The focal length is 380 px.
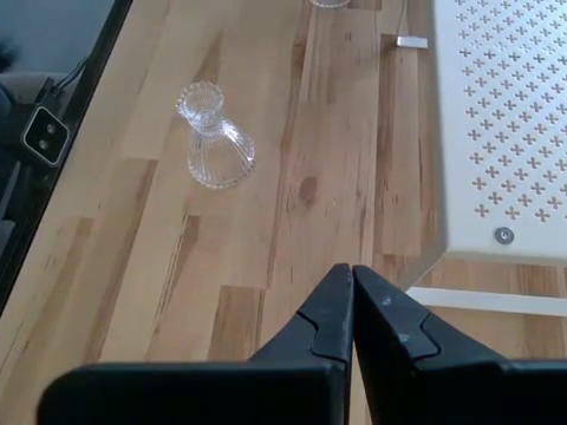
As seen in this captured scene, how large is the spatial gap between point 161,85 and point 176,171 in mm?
116

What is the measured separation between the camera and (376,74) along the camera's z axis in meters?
0.43

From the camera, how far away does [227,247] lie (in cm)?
36.0

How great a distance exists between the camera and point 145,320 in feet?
1.11

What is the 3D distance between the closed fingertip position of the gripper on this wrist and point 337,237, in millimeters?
249

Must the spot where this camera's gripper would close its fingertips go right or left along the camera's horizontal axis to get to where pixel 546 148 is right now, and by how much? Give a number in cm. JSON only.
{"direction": "right", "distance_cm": 12.9}

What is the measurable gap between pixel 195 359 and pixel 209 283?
63 millimetres

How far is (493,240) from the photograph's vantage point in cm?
18.5

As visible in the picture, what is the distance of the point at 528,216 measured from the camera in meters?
0.19

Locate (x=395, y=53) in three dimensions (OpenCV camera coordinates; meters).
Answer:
(0.133, -0.189, 0.441)

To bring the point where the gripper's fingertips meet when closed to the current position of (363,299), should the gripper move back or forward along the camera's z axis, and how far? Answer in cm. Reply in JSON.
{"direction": "back", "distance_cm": 2.5}

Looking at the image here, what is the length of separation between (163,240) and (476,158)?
10.97 inches

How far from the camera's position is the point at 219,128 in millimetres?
345

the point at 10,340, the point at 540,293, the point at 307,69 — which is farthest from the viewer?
the point at 307,69

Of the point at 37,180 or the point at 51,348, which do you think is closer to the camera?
the point at 51,348

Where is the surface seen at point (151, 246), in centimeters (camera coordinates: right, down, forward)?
(-12.1, 3.1, 36.7)

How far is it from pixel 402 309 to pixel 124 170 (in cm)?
38.1

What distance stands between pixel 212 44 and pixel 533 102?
36.8 cm

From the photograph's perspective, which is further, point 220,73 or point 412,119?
point 220,73

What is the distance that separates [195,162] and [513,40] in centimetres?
29.5

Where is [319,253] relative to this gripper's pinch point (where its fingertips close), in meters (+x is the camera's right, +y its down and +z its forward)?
(0.013, 0.019, 0.243)

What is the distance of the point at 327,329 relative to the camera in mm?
66

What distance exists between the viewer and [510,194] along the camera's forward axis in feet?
0.64

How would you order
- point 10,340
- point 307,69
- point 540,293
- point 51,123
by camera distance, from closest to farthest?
1. point 540,293
2. point 10,340
3. point 51,123
4. point 307,69

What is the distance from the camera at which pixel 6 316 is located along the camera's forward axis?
351mm

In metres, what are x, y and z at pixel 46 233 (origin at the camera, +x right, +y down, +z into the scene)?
(-0.222, 0.019, 0.380)

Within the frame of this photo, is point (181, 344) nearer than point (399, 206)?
Yes
